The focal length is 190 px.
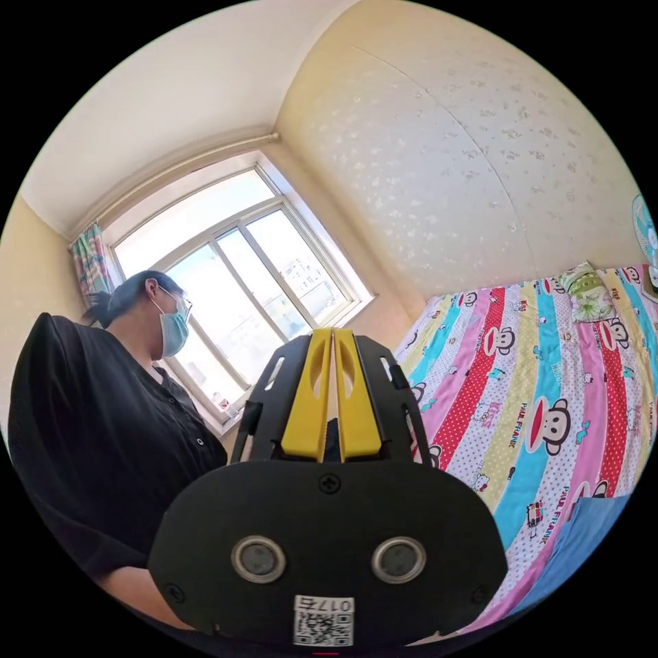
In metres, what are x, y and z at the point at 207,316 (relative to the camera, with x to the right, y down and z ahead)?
(-1.046, -0.165, 1.452)

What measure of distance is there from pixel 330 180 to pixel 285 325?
149.0cm

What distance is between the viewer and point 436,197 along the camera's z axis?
3.282 feet

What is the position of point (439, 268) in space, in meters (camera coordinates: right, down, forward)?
(0.919, -0.557, 1.380)

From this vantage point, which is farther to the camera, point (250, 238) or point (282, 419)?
point (250, 238)

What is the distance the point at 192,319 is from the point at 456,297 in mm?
2186

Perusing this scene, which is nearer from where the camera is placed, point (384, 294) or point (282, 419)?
point (282, 419)

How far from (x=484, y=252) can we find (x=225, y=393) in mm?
2269

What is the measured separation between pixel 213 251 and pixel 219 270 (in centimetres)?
20.3

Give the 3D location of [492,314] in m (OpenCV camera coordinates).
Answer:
(1.007, -0.126, 0.915)

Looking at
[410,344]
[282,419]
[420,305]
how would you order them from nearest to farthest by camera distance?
[282,419]
[410,344]
[420,305]

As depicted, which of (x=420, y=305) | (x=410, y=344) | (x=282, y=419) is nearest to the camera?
(x=282, y=419)

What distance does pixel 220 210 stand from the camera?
1503 mm

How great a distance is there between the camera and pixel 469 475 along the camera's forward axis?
0.42m

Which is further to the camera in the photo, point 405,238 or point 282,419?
point 405,238

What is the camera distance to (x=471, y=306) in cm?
111.6

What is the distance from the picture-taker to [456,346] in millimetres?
966

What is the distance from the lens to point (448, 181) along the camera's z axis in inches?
33.47

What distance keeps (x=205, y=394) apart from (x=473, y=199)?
238.8cm

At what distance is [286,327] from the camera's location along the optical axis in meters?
1.73

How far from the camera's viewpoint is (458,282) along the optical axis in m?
1.31

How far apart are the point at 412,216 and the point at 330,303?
111.7 centimetres

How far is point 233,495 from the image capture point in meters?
0.04
